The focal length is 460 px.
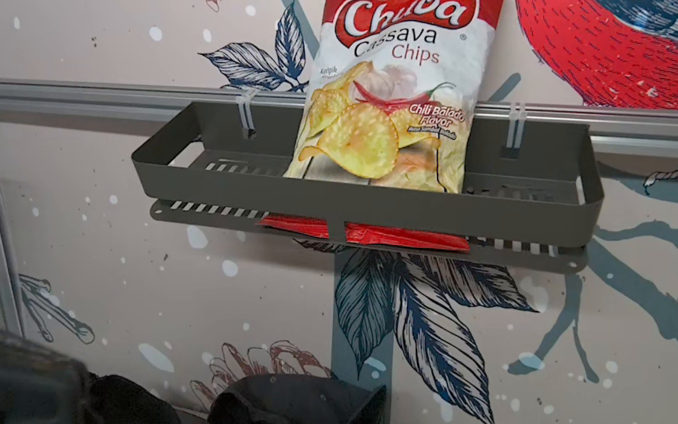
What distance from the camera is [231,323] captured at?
0.667 meters

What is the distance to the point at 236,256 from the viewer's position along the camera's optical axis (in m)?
0.639

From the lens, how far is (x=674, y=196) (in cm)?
46.5

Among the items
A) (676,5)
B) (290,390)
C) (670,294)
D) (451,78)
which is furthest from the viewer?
(290,390)

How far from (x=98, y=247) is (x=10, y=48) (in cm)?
27.4

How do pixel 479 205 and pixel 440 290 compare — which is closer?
pixel 479 205

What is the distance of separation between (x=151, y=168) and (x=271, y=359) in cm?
34.8

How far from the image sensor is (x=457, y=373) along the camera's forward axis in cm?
58.6

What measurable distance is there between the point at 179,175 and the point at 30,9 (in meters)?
0.388

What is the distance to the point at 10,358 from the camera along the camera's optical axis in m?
0.084

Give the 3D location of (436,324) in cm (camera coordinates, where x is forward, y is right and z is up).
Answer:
(58.1, 12.5, -13.3)

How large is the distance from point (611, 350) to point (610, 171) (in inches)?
7.76

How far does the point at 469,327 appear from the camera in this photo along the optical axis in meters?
0.569

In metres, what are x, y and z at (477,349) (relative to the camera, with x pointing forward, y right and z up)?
(0.572, 0.175, -0.162)

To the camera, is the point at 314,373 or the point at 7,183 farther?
the point at 7,183

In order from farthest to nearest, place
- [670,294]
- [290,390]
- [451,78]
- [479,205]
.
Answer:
[290,390]
[670,294]
[451,78]
[479,205]

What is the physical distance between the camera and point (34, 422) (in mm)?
85

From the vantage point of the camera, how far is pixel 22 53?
630 mm

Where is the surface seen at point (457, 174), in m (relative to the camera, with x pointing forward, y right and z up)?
(0.387, 0.101, 0.029)

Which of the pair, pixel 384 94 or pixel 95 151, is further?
pixel 95 151

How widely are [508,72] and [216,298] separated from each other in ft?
1.539

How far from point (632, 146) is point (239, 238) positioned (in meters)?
0.463

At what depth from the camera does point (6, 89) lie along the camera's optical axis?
608 mm
